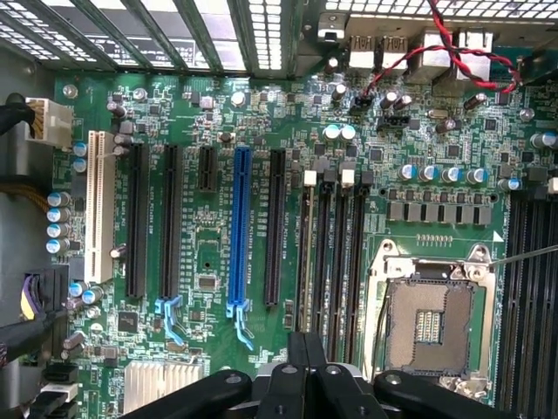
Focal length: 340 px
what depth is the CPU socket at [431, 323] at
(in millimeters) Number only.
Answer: 206
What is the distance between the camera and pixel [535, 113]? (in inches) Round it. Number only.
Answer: 8
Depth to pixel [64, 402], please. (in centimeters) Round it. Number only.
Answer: 21
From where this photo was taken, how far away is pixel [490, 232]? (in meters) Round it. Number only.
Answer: 0.20
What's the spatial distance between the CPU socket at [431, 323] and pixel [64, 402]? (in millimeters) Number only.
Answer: 228
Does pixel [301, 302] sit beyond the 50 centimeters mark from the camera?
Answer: No
